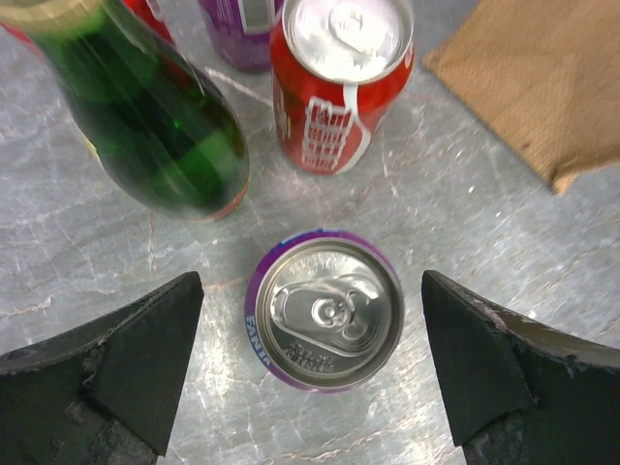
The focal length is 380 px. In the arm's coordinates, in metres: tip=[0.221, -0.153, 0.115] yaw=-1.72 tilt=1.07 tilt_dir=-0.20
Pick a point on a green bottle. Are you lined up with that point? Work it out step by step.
Green bottle: pixel (162, 130)
Where the gripper would land if lowered straight down: (308, 281)
Error right in the image ≈ -0.053 m
Error up in the image ≈ 0.052 m
Image right, in the arm's axes = (cos(yaw), sin(yaw)) = (cos(-1.72), sin(-1.72)) = (-0.149, -0.989)
Image up, in the arm's axes = (-sin(yaw), cos(yaw)) = (0.989, -0.149)
Move = error right * image right + error up * image up = -0.053 * (-0.149, -0.989) + 0.052 * (0.989, -0.149) = (0.059, 0.045) m
Target = tip + move = (0.221, -0.153) + (0.059, 0.045) = (0.280, -0.108) m
Distance to move = sqrt(0.059^2 + 0.045^2) = 0.074 m
Lined up (within 0.02 m)? 0.074 >= 0.02, so no
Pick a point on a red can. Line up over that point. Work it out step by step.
Red can: pixel (341, 53)
Where the gripper would land if lowered straight down: (308, 281)
Error right in the image ≈ 0.012 m
Error up in the image ≈ 0.090 m
Image right, in the arm's axes = (cos(yaw), sin(yaw)) = (cos(-1.72), sin(-1.72)) = (-0.149, -0.989)
Image up, in the arm's axes = (-sin(yaw), cos(yaw)) = (0.989, -0.149)
Move = error right * image right + error up * image up = 0.012 * (-0.149, -0.989) + 0.090 * (0.989, -0.149) = (0.087, -0.025) m
Target = tip + move = (0.221, -0.153) + (0.087, -0.025) = (0.308, -0.178) m
Distance to move = sqrt(0.087^2 + (-0.025)^2) = 0.091 m
Lined up before moving (within 0.02 m)? 0.091 >= 0.02, so no
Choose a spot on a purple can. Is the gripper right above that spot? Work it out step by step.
Purple can: pixel (239, 24)
Where the gripper would land if lowered straight down: (308, 281)
Error right in the image ≈ -0.036 m
Error up in the image ≈ 0.147 m
Image right, in the arm's axes = (cos(yaw), sin(yaw)) = (cos(-1.72), sin(-1.72)) = (-0.149, -0.989)
Image up, in the arm's axes = (-sin(yaw), cos(yaw)) = (0.989, -0.149)
Move = error right * image right + error up * image up = -0.036 * (-0.149, -0.989) + 0.147 * (0.989, -0.149) = (0.151, 0.014) m
Target = tip + move = (0.221, -0.153) + (0.151, 0.014) = (0.372, -0.139) m
Distance to move = sqrt(0.151^2 + 0.014^2) = 0.152 m
Lined up (within 0.02 m)? 0.152 >= 0.02, so no
